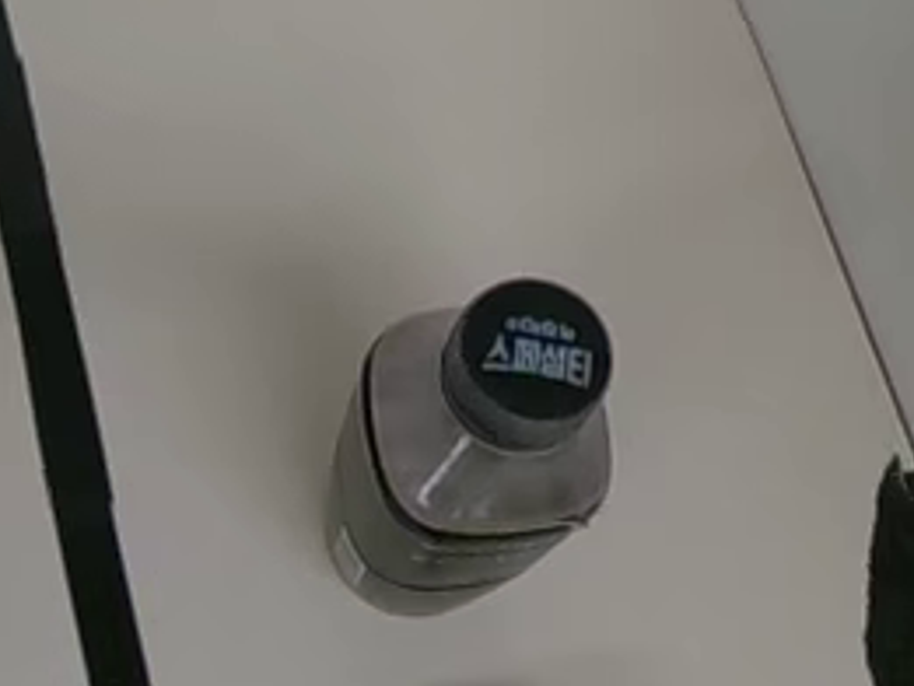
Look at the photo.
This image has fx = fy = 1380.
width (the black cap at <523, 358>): 1.7 inches.
